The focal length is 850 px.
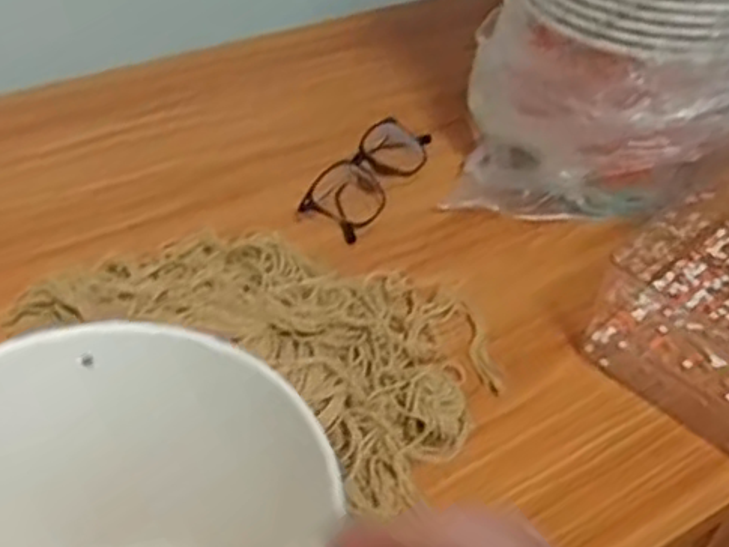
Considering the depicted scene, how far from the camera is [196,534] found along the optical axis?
31.7cm

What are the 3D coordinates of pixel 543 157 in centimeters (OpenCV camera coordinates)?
(12.3, -8.0, 58.8)

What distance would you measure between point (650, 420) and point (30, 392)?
1.089 feet

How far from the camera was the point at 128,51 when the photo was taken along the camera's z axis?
3.949 feet

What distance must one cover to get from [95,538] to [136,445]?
0.121 ft

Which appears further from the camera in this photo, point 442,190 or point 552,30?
point 442,190

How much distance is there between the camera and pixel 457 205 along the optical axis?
605 mm

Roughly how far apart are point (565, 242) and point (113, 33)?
2.769 ft

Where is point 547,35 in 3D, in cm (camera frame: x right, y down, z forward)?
(11.7, -15.2, 54.6)

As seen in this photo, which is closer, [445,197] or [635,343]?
[635,343]

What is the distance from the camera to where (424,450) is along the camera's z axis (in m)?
0.449

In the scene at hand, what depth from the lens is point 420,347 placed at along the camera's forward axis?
19.37 inches

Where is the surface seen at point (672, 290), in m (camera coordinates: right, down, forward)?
(0.198, 0.011, 0.557)

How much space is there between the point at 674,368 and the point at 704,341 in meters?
0.029

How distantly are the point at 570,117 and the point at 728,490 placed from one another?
24.4 cm

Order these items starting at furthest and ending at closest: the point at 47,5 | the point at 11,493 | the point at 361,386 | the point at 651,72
the point at 47,5 > the point at 651,72 > the point at 361,386 > the point at 11,493

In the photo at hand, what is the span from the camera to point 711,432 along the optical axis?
1.567ft

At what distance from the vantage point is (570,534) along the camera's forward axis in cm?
43.9

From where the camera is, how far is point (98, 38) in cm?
118.2

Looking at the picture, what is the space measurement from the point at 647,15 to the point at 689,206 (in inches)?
6.84

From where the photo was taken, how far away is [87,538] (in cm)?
31.3

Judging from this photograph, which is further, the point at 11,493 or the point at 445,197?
the point at 445,197

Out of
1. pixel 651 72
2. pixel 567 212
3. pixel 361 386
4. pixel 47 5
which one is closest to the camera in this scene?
pixel 361 386
